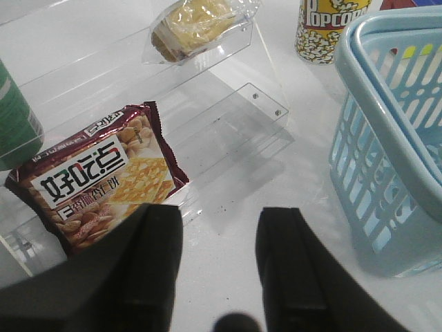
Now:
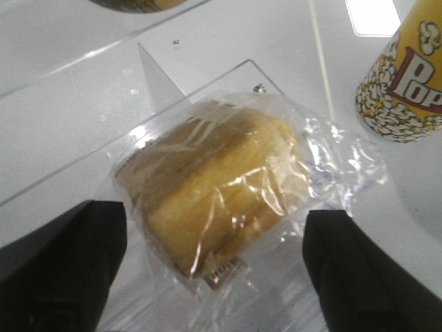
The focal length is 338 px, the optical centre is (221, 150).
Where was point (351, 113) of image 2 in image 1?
[295, 54]
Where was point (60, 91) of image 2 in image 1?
[113, 57]
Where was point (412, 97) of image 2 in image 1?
[315, 23]
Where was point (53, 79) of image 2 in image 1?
[108, 52]
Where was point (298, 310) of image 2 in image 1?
[261, 144]
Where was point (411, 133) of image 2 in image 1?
[326, 53]
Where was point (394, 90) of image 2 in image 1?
[306, 24]
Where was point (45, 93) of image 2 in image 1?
[104, 59]
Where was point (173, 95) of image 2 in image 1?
hidden
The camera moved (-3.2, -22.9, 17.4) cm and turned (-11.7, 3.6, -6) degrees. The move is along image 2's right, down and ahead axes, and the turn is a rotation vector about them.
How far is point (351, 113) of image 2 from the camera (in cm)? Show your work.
In image 1: (295, 54)
Lens distortion: small
Corrected for the turn = (295, 54) rotated by (11.7, -3.6, 6) degrees = (292, -16)
Shift in y = -16 - 113 = -129 px
Pixels from centre = -16 - 150 = -166 px
Depth = (focal length * move down - pixels from centre * move ahead) / shift = (338 * (-22.9) - (-166) * 17.4) / (-129) = (-7740.2 - (-2888.4)) / (-129) = -4851.8 / (-129) = 37.6 cm
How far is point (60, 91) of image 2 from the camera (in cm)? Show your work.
In image 1: (113, 57)
Lens distortion: small
Corrected for the turn = (113, 57) rotated by (11.7, -3.6, 6) degrees = (94, -40)
Shift in y = -40 - 91 = -131 px
Pixels from centre = -40 - 150 = -190 px
Depth = (focal length * move down - pixels from centre * move ahead) / shift = (338 * (-22.9) - (-190) * 17.4) / (-131) = (-7740.2 - (-3306)) / (-131) = -4434.2 / (-131) = 33.8 cm
